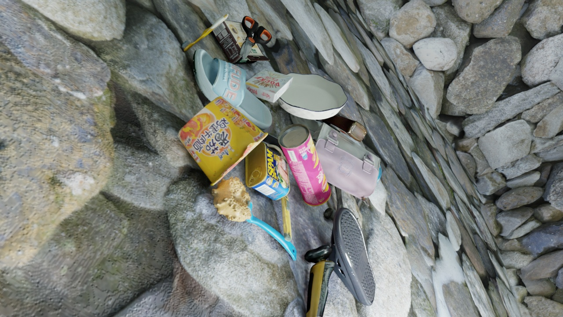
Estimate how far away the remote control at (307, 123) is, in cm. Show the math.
Edge pixels: (290, 116), (321, 124)
True span across the view ≈ 9.4 cm
Apparent span = √((321 − 290)² + (124 − 116)²) = 32 px
Focal length ≈ 400 px
Depth = focal length × true span ÷ apparent span = 400 × 9.4 ÷ 32 = 117.5 cm
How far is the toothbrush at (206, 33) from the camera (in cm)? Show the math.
Edge pixels: (182, 49), (228, 14)
True span across the view ≈ 13.1 cm
Apparent span = √((228 − 182)² + (49 − 14)²) = 58 px
Depth = focal length × true span ÷ apparent span = 400 × 13.1 ÷ 58 = 90.3 cm
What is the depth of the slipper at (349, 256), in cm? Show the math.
Edge pixels: (339, 208), (365, 305)
True span across the view ≈ 23.5 cm
Apparent span = √((365 − 339)² + (305 − 208)²) = 100 px
Depth = focal length × true span ÷ apparent span = 400 × 23.5 ÷ 100 = 94.0 cm
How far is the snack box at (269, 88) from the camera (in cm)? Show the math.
Edge pixels: (248, 79), (285, 92)
True span across the view ≈ 9.9 cm
Apparent span = √((285 − 248)² + (92 − 79)²) = 39 px
Depth = focal length × true span ÷ apparent span = 400 × 9.9 ÷ 39 = 101.5 cm
